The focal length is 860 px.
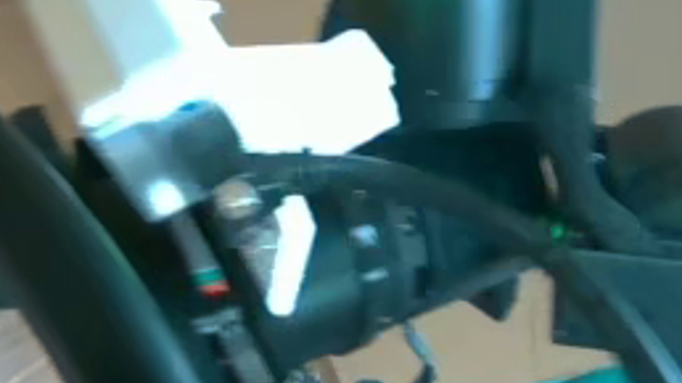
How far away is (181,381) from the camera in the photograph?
0.062 meters

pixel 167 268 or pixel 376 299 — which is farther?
pixel 376 299

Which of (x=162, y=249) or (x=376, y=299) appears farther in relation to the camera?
(x=376, y=299)

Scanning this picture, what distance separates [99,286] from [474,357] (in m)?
0.904

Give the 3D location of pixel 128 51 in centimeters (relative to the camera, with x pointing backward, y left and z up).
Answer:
(-15.1, 3.8, 2.5)

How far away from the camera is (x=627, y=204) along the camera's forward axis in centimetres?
23.7

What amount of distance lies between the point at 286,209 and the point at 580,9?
94 mm

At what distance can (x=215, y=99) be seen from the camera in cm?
15.6

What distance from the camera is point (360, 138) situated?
0.220m

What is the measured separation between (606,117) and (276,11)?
352 millimetres

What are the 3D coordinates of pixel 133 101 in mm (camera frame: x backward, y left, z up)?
(-152, 37, 16)

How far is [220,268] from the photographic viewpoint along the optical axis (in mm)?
200

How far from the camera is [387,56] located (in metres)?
0.226

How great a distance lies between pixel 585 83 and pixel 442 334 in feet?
2.407

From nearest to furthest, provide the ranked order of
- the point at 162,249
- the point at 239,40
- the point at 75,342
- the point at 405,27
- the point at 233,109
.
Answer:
the point at 75,342 → the point at 233,109 → the point at 162,249 → the point at 405,27 → the point at 239,40

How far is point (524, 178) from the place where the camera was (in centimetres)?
24.7

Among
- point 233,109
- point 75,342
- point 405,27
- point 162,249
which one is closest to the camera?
point 75,342

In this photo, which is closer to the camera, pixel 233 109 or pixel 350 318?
pixel 233 109

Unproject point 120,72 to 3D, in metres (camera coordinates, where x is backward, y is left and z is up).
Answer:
(-0.150, 0.039, 0.021)

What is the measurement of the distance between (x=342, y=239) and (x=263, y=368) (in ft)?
0.131

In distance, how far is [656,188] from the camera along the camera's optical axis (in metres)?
0.236

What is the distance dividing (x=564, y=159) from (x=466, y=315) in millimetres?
708

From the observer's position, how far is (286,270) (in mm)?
208
